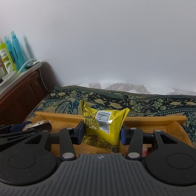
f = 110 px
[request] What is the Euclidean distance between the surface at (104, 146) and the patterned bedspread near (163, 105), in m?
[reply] approx 0.199 m
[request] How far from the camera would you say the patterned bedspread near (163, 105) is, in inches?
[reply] Roughly 9.7 in from the viewpoint.
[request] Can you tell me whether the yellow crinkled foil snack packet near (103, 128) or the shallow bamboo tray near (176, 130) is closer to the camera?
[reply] the yellow crinkled foil snack packet
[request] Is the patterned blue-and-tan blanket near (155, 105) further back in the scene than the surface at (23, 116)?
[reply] no
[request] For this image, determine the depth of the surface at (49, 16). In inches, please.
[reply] Roughly 12.1 in.
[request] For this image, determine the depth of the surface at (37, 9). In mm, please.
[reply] Its depth is about 292 mm.
